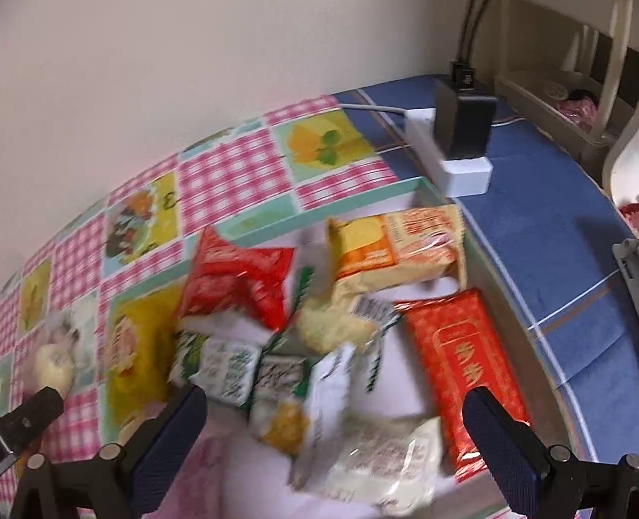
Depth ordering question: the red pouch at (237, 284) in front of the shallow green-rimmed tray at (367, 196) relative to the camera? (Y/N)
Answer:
Y
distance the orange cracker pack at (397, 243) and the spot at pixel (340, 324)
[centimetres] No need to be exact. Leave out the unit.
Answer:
6
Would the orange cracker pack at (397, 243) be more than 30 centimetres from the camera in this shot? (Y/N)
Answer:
N
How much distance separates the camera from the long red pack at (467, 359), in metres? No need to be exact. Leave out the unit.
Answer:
0.16
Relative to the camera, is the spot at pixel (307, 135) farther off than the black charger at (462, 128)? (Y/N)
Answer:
Y
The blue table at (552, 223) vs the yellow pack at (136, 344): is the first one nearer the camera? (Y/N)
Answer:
N
